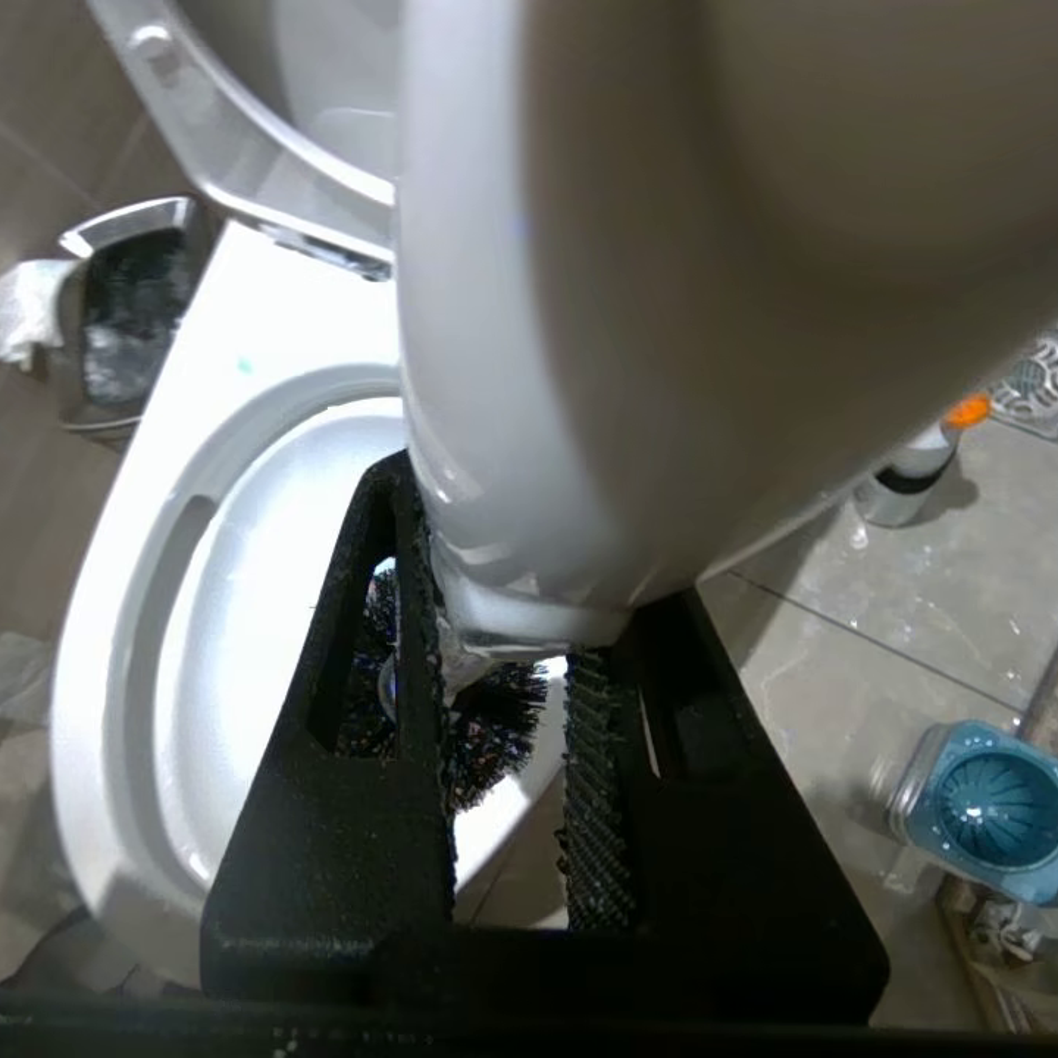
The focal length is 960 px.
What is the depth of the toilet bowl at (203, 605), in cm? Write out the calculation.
Real size ≈ 45.8 cm
Edges: (89, 905), (333, 265)
Apparent size = sqrt((333 - 89)^2 + (905 - 265)^2) = 685 px
Depth = focal length * real size / apparent size = 960 * 45.8 / 685 = 64.2 cm
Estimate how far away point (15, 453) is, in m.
1.009
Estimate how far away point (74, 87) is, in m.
0.878
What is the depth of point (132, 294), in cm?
96.9
